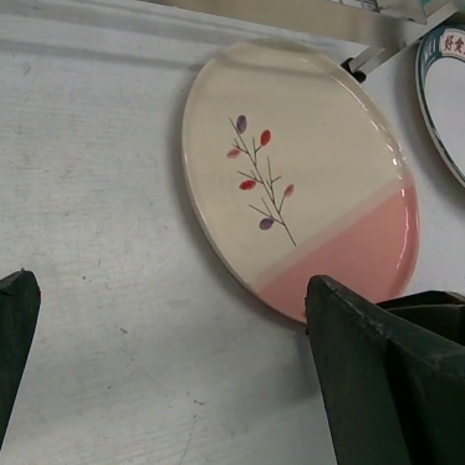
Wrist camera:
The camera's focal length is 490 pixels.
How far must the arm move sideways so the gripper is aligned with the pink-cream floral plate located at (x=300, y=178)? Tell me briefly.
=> Just about 8.4 centimeters to the right.
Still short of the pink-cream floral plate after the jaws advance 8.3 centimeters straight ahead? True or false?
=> true
